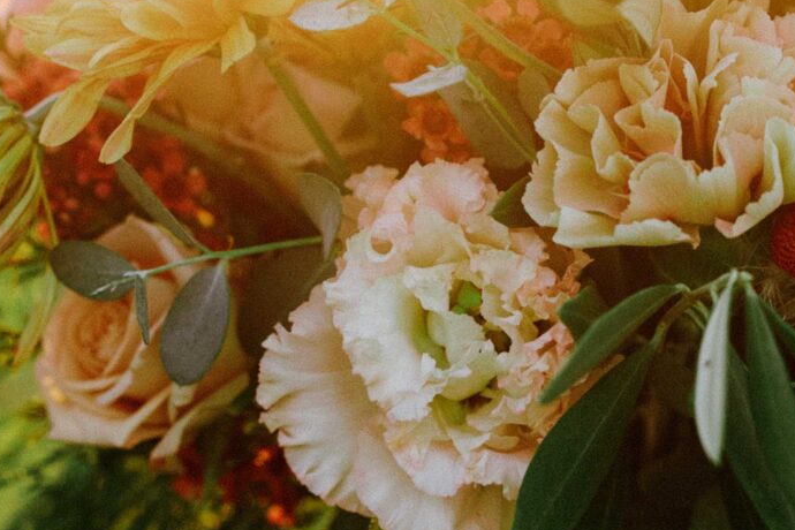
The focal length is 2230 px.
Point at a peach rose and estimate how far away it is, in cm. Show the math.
Position in the image: (121, 366)
Edge pixels: (125, 225), (129, 444)
Apparent size = sqrt((129 - 125)**2 + (444 - 225)**2) = 219 px
Real size ~ 4.5 cm
Depth = focal length * real size / apparent size = 2230 * 4.5 / 219 = 45.8 cm
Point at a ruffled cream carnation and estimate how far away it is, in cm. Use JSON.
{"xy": [424, 364], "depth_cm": 41.8}
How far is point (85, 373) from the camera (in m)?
0.466
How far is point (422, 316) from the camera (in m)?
0.425
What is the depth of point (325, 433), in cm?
43.4
